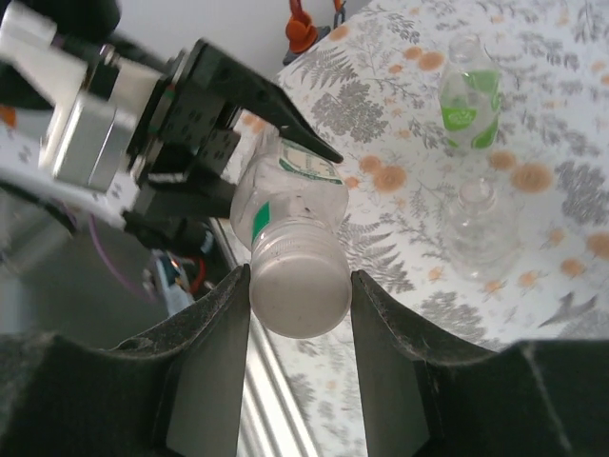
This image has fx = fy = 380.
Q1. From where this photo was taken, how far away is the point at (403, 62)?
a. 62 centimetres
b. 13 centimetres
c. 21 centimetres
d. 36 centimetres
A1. a

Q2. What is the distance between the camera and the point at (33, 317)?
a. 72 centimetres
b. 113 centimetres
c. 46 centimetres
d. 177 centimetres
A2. a

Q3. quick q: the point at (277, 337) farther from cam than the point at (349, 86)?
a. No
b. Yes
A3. a

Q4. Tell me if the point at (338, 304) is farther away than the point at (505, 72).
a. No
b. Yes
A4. a

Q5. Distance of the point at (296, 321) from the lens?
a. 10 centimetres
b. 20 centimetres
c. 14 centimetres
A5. c

